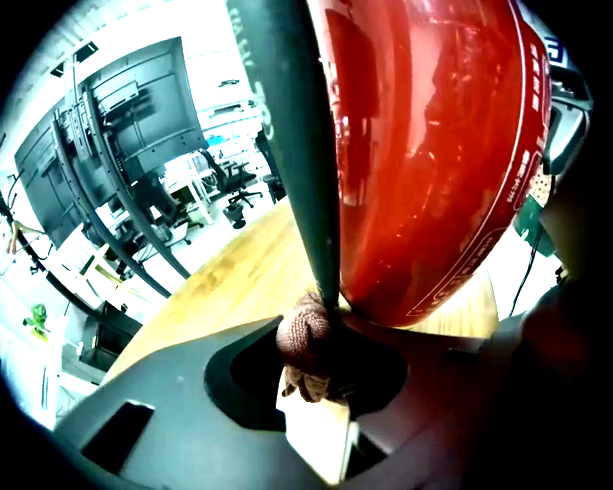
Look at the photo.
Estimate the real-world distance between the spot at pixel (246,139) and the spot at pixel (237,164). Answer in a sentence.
It comes to 77 cm.
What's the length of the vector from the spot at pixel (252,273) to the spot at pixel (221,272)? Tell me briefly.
Around 7 cm.
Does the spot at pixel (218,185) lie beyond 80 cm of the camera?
Yes.
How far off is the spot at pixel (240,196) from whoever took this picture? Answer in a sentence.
I'd estimate 219 cm.
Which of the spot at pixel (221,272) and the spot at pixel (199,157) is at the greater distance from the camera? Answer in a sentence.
The more distant is the spot at pixel (199,157).
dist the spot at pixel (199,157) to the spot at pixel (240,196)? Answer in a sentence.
It's about 141 cm.
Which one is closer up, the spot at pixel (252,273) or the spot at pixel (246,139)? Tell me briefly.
The spot at pixel (252,273).
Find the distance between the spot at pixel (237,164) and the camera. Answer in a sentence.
Its depth is about 222 cm.
